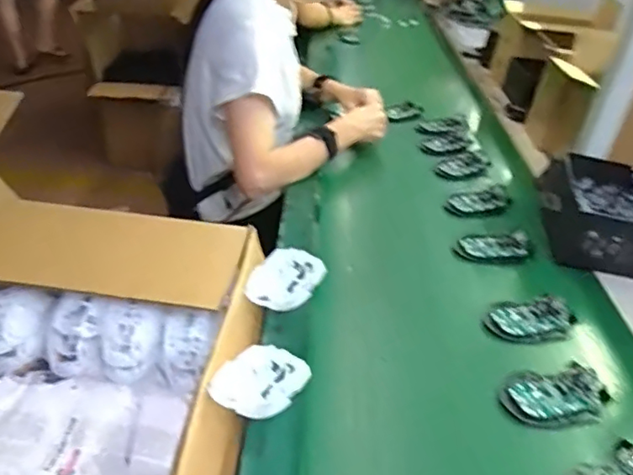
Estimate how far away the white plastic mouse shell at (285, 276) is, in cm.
68.7
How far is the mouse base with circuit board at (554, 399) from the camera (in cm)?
58.2
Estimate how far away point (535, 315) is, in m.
0.67
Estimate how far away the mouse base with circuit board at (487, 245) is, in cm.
80.5
